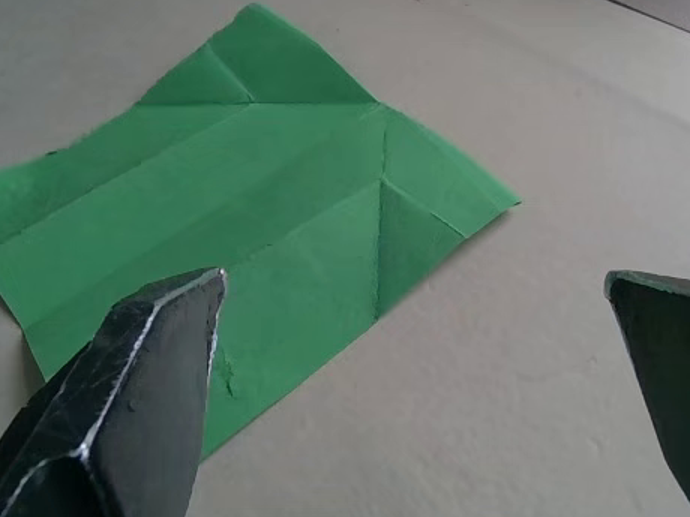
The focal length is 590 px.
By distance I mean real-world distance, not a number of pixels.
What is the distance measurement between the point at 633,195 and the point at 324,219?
0.308ft

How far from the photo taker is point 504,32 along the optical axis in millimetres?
227

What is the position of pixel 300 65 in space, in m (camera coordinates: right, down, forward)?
(-0.017, -0.075, 0.225)

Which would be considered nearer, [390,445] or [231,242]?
[390,445]

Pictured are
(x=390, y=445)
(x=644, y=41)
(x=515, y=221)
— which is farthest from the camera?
(x=644, y=41)

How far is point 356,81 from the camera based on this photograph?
0.217m

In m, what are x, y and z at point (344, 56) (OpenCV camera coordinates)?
(0.000, -0.080, 0.227)

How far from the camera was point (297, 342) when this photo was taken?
15.8 cm

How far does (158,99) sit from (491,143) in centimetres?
12.7

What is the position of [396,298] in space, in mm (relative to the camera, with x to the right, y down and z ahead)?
(14, 11, 162)

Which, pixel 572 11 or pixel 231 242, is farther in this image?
pixel 572 11

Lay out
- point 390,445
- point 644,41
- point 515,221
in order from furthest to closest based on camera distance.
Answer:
point 644,41 > point 515,221 > point 390,445

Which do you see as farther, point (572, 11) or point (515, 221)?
point (572, 11)

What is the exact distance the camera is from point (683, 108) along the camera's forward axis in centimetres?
19.2

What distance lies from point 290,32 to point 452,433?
0.173 m

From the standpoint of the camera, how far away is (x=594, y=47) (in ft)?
0.710

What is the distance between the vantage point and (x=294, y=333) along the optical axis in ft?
0.524

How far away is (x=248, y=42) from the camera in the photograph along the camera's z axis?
0.775ft

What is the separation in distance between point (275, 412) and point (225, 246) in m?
0.055

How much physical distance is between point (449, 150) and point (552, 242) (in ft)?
0.155

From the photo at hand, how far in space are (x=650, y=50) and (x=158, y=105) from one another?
0.190 metres

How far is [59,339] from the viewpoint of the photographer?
0.165 meters

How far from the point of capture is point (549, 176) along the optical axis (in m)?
0.179
